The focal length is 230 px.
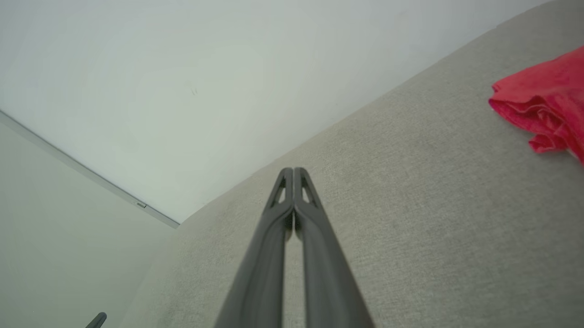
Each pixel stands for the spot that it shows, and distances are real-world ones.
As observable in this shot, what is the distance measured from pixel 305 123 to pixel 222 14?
1.166 feet

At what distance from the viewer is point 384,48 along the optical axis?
0.543m

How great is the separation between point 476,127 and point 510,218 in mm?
111

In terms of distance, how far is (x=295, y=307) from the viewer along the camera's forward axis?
0.234 m

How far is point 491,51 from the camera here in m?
0.309

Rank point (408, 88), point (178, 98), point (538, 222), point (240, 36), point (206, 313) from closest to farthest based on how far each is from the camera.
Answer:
point (538, 222), point (206, 313), point (408, 88), point (240, 36), point (178, 98)

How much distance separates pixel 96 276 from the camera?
3.001ft

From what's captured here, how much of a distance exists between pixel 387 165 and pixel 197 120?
0.633 metres

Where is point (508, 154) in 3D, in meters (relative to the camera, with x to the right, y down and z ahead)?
(0.197, -0.005, 0.194)

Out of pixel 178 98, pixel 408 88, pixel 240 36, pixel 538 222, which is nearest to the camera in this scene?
pixel 538 222

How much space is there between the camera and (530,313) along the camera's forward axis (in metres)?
0.127

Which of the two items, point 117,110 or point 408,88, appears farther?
point 117,110

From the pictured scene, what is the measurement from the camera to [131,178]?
94.5 centimetres

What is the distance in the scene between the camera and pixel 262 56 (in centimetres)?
58.9

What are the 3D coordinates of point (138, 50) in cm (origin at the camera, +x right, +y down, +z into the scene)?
(-43.0, -31.2, 61.8)

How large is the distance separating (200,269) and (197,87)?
1.647ft

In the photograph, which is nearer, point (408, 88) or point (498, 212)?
point (498, 212)

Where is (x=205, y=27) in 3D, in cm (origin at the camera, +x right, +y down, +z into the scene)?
(-21.9, -34.3, 56.5)

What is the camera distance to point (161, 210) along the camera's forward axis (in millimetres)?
1055

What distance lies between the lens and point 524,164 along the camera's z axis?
17.9 cm

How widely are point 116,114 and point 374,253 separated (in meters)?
0.909

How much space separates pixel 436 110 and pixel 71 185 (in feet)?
4.275

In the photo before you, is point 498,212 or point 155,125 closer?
point 498,212
